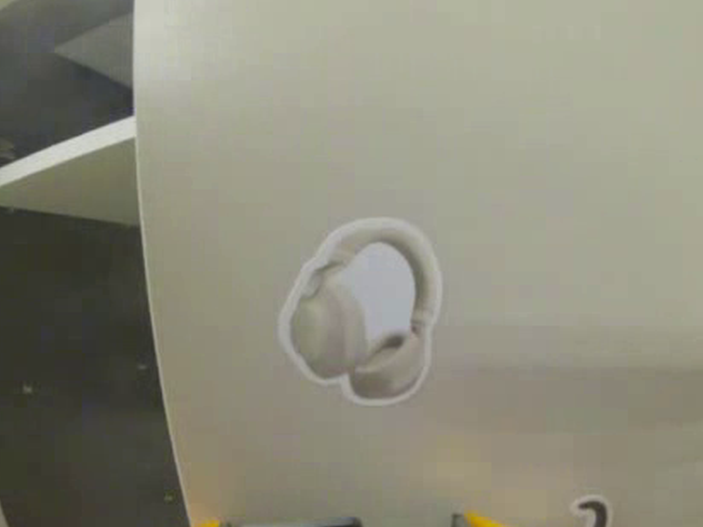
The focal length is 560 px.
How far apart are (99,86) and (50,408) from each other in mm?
356

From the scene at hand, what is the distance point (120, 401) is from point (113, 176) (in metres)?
0.25

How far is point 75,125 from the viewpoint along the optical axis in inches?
17.72

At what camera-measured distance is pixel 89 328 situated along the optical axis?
0.45 meters

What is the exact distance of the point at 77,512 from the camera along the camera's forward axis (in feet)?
1.21

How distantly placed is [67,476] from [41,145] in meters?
0.31

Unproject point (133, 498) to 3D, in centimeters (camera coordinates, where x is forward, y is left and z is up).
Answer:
(44.3, 20.5, -25.0)

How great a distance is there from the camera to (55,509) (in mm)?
345

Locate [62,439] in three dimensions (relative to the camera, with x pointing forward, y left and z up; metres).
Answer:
(0.378, 0.234, -0.158)

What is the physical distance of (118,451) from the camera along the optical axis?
1.455 feet

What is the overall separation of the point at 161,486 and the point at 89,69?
486 millimetres

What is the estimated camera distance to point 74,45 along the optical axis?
40.8 cm

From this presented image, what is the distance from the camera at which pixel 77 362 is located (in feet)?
1.38

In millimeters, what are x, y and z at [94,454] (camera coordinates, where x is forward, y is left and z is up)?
(412, 223, -186)

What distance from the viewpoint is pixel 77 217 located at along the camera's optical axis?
455 millimetres

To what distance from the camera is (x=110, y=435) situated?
1.435 ft
